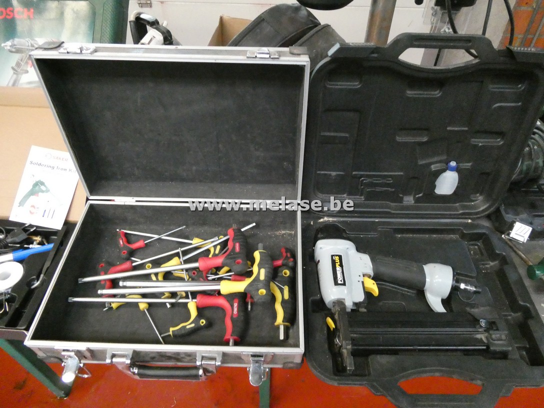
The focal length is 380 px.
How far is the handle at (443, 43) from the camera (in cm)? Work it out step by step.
Edge pixels: (387, 43), (495, 48)
True size parallel to the image plane ≈ 17.0 cm
Size in pixels = √((495 - 387)² + (48 - 43)²) = 108 px
Depth = focal length · true size / size in pixels = 380 · 17.0 / 108 = 59.8 cm
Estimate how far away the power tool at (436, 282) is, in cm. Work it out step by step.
Edge pixels: (319, 290), (480, 290)
True size parallel to the image plane ≈ 28.1 cm
Size in pixels = 480 - 319 = 161 px
Depth = focal length · true size / size in pixels = 380 · 28.1 / 161 = 66.3 cm
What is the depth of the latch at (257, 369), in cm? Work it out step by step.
Edge pixels: (258, 355), (258, 386)
True size parallel to the image plane ≈ 4.8 cm
Size in pixels = 386 - 355 = 31 px
Depth = focal length · true size / size in pixels = 380 · 4.8 / 31 = 58.8 cm
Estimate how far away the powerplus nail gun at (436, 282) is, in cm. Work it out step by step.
Edge pixels: (320, 290), (481, 290)
True size parallel to the image plane ≈ 28.1 cm
Size in pixels = 481 - 320 = 161 px
Depth = focal length · true size / size in pixels = 380 · 28.1 / 161 = 66.3 cm
